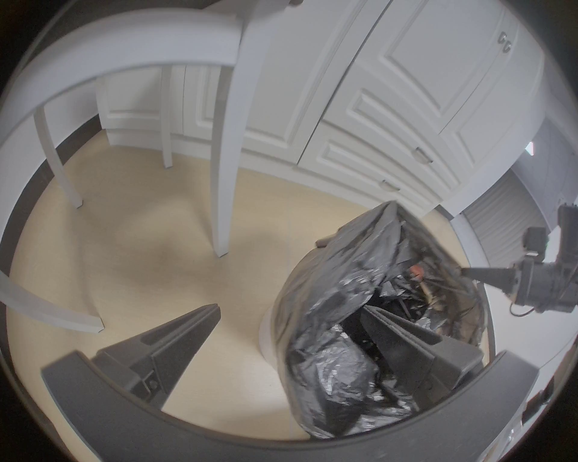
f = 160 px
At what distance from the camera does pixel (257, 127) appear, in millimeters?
410 mm

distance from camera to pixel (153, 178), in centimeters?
37.9 cm

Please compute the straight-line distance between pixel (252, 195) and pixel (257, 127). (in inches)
8.3 in

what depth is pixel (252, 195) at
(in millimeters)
488 mm

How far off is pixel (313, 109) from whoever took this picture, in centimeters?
36.4 cm

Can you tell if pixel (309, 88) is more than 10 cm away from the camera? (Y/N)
Y

